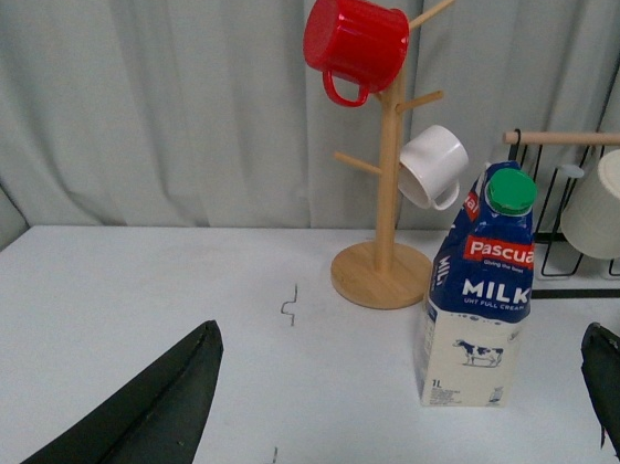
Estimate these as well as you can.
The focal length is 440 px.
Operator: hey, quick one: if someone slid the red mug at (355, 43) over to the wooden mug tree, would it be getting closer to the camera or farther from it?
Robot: Farther
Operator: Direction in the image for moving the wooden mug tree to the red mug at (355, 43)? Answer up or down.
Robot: Up
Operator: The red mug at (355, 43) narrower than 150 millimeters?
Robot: Yes
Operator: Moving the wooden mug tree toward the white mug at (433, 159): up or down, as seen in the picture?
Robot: Up
